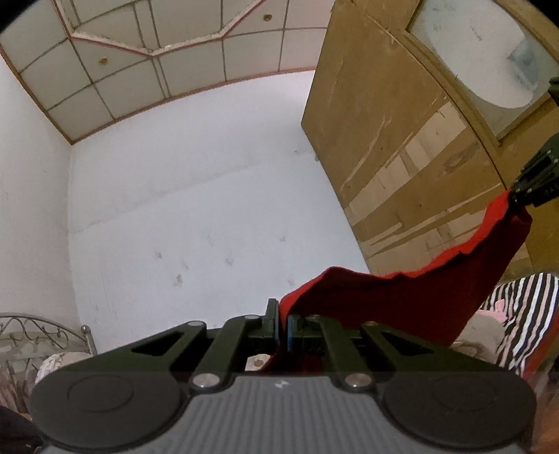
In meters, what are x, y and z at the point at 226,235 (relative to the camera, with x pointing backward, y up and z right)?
(-1.908, 0.052, -0.417)

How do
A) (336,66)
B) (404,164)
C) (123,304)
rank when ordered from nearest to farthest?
(404,164), (336,66), (123,304)

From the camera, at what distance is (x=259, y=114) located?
2230 mm

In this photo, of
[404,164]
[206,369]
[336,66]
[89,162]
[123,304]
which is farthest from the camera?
[89,162]

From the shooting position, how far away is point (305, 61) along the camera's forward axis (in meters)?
2.333

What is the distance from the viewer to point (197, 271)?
181.9 cm

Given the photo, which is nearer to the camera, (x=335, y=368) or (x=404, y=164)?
(x=335, y=368)

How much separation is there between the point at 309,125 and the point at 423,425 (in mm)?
2287

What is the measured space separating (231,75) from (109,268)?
2.175 metres

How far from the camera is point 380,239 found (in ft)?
5.389

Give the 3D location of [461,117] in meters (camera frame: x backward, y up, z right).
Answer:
(-0.729, 0.480, 0.684)

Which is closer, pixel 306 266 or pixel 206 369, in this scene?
pixel 206 369

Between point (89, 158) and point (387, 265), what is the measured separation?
111.52 inches

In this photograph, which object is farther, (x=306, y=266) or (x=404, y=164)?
(x=306, y=266)

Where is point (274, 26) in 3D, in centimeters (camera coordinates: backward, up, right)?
(-179.4, 202.0, -7.6)

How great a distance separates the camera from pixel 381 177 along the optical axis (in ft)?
4.593

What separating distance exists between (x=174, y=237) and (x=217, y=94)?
153.5cm

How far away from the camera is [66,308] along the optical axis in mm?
1425

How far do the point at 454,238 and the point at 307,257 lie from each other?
43.89 inches

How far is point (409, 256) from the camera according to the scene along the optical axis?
1.384m

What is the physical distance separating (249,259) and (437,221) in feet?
4.211

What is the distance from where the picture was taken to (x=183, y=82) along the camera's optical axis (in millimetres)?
2086

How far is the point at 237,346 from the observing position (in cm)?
8.1
